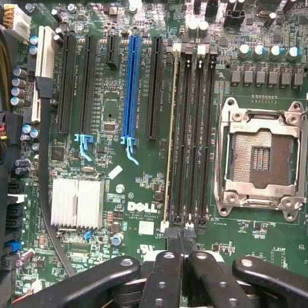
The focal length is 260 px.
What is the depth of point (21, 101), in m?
0.240
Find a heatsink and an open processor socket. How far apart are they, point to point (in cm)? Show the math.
Heatsink: pixel (77, 202), depth: about 22.7 cm
Open processor socket: pixel (258, 160), depth: about 22.1 cm
Gap in the image plane: about 16.2 cm
Depth gap = 22.7 - 22.1 = 0.6 cm
Straight-line distance = sqrt(gap in the image plane^2 + depth gap^2) = sqrt(16.2^2 + 0.6^2) = 16.2 cm
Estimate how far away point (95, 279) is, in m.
0.088
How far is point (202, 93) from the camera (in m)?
0.227
